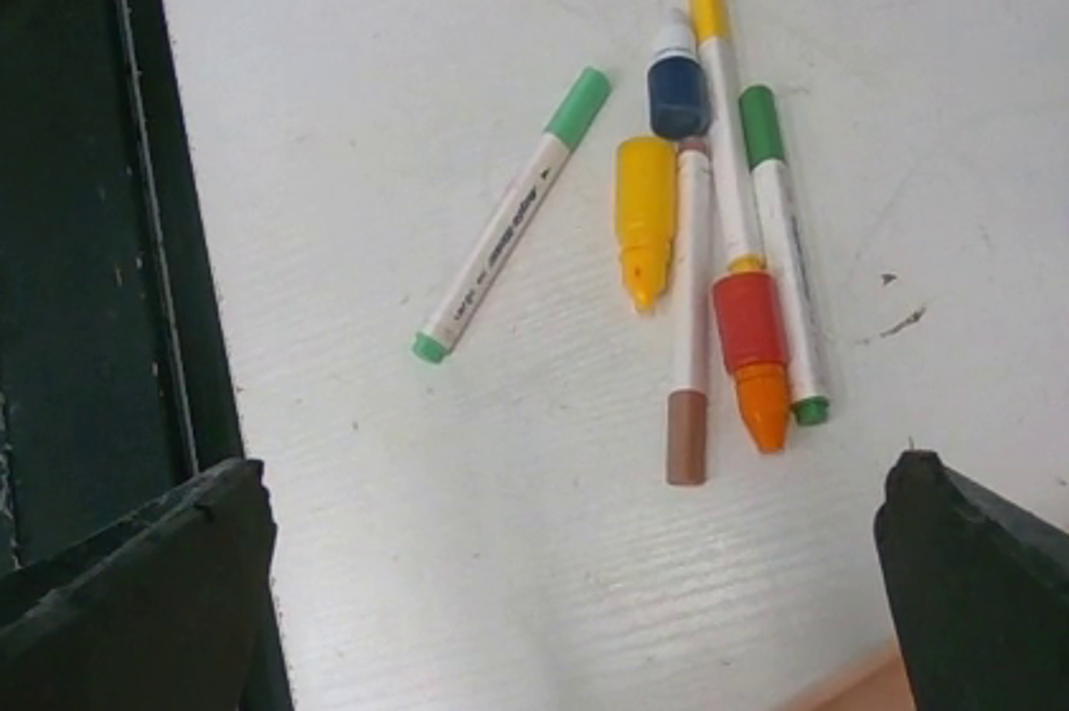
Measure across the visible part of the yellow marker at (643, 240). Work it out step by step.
Actual size ≈ 6.1 cm
Edge pixels: (640, 311), (648, 138)
Apparent size = sqrt((648 - 640)^2 + (311 - 138)^2) = 173 px
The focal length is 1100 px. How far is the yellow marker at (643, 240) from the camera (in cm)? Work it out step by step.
Distance from the camera = focal length * actual size / apparent size = 1100 * 6.1 / 173 = 38.8 cm
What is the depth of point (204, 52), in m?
0.444
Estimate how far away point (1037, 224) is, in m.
0.378
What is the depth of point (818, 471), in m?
0.365
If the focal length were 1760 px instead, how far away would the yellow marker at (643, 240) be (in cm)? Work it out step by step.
Distance from the camera = focal length * actual size / apparent size = 1760 * 6.1 / 173 = 62.1 cm
